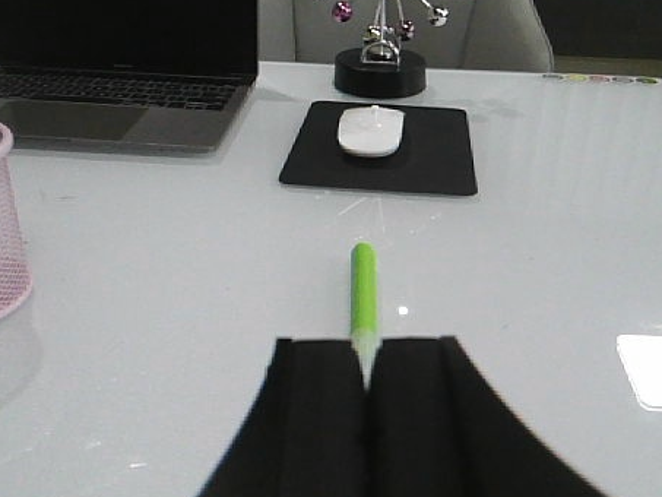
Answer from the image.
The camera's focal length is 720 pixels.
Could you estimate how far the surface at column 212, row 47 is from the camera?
79.6 centimeters
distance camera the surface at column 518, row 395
37.8 centimeters
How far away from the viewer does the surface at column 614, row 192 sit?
58.5 centimeters
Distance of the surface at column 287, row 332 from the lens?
42.1 centimeters
